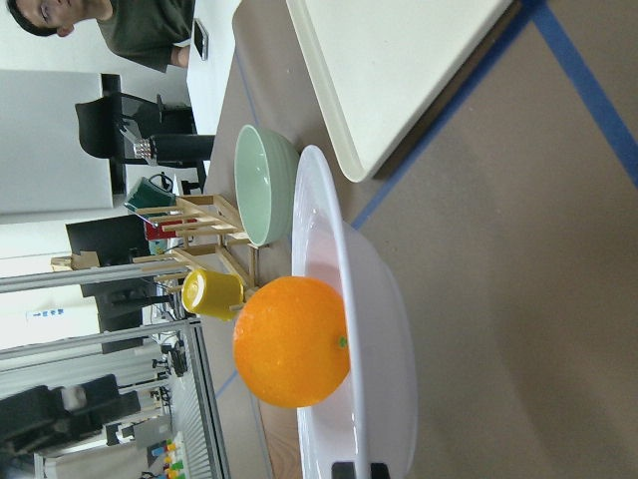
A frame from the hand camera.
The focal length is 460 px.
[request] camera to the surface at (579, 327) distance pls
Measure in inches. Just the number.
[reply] 9.8
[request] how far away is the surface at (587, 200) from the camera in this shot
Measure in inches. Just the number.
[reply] 9.4
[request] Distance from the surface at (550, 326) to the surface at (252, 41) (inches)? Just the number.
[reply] 24.5
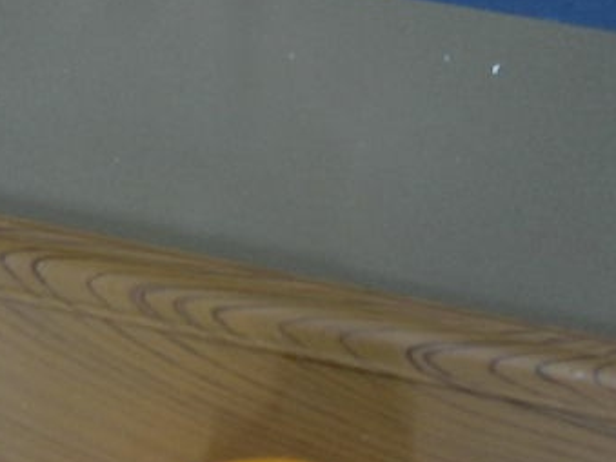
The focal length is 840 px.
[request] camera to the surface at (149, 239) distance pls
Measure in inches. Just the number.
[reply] 7.4
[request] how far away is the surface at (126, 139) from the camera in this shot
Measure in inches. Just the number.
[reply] 7.4
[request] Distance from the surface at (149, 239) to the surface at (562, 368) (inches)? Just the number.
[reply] 3.7
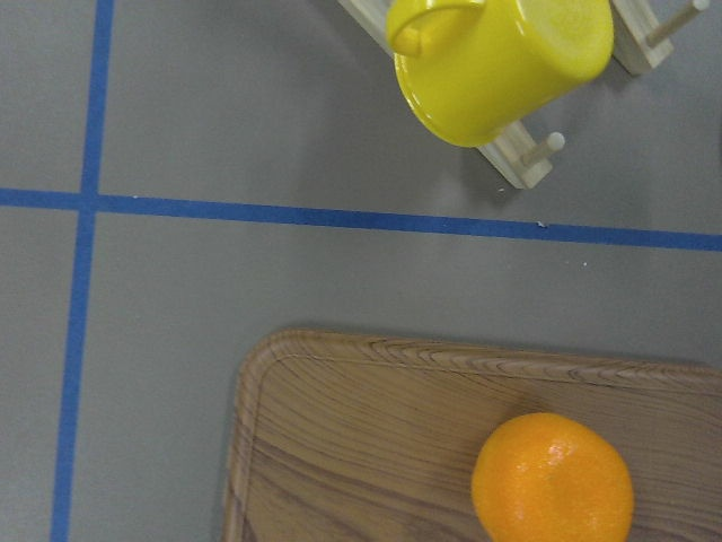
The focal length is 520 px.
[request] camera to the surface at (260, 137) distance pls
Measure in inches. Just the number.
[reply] 12.1
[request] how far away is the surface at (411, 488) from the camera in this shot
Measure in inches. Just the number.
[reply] 11.5
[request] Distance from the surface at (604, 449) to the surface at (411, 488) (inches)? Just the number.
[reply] 4.1
